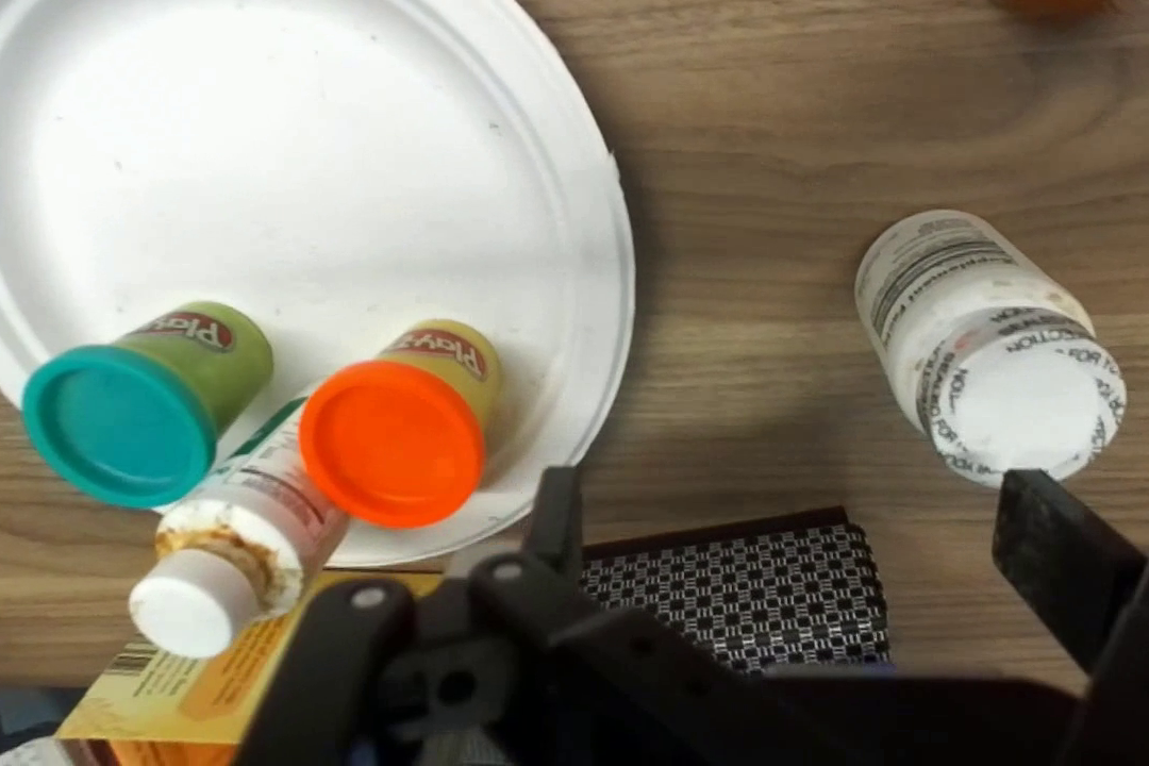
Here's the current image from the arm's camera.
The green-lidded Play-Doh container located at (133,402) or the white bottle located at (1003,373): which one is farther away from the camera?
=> The green-lidded Play-Doh container
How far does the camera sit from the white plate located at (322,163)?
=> 23.3 centimeters
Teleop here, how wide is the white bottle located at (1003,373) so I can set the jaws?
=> 4.3 centimeters
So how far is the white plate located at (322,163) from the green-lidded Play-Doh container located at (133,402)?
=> 8.6 centimeters
